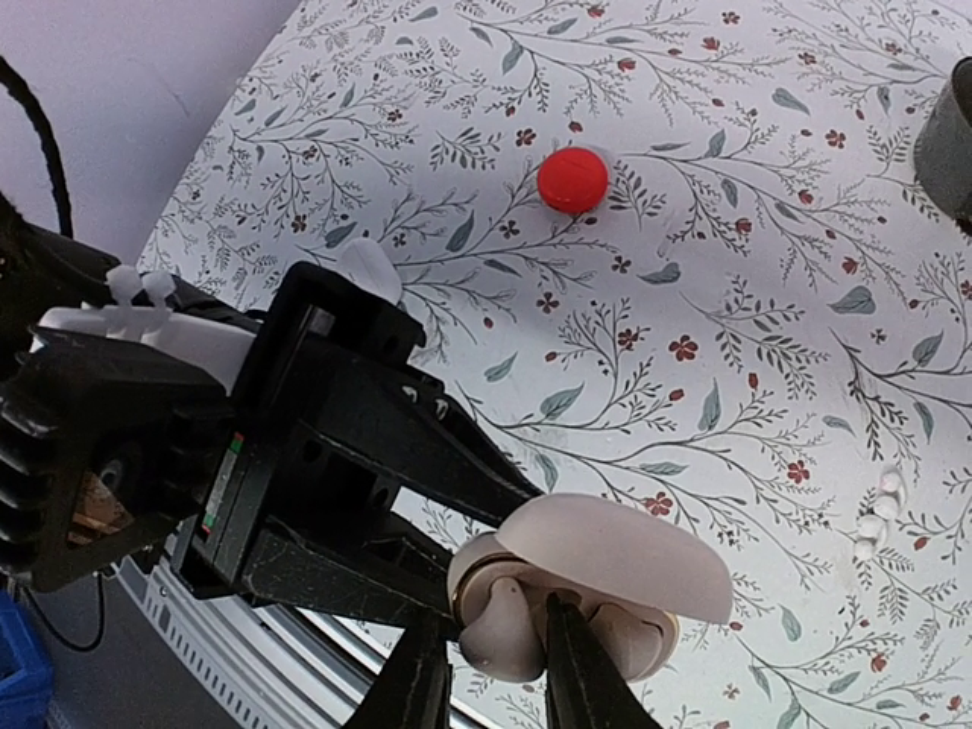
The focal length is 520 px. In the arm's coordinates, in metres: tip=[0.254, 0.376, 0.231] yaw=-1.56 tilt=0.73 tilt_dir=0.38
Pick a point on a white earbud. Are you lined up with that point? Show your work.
White earbud: pixel (501, 646)
Spot straight below the gripper: (494, 625)
Gap right in the picture ≈ 0.003 m
Gap up in the picture ≈ -0.002 m
Picture right, in the arm's axes = (cos(yaw), sin(yaw)) = (cos(-1.56), sin(-1.56)) = (0.011, -1.000)
Picture up, in the arm's axes = (-sin(yaw), cos(yaw)) = (1.000, 0.011)
Move = gap right × picture right + gap up × picture up = 0.003 × (0.011, -1.000) + (-0.002) × (1.000, 0.011) = (-0.002, -0.003) m
Goal = tip + move = (0.254, 0.376) + (-0.002, -0.003) = (0.252, 0.373) m
Length of the move = √((-0.002)² + (-0.003)²) = 0.004 m
Lined up (within 0.02 m)? 0.004 < 0.02, so yes
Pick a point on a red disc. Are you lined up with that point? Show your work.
Red disc: pixel (571, 181)
Spot straight below the gripper: (494, 625)
Gap right in the picture ≈ -0.005 m, after correcting for the viewing angle (in raw pixels, the point is right of the landing spot)
Gap up in the picture ≈ 0.221 m
Picture right, in the arm's axes = (cos(yaw), sin(yaw)) = (cos(-1.56), sin(-1.56)) = (0.011, -1.000)
Picture up, in the arm's axes = (-sin(yaw), cos(yaw)) = (1.000, 0.011)
Move = gap right × picture right + gap up × picture up = -0.005 × (0.011, -1.000) + 0.221 × (1.000, 0.011) = (0.221, 0.007) m
Goal = tip + move = (0.254, 0.376) + (0.221, 0.007) = (0.475, 0.383) m
Length of the move = √(0.221² + 0.007²) = 0.221 m
Lined up (within 0.02 m)? 0.221 ≥ 0.02, so no
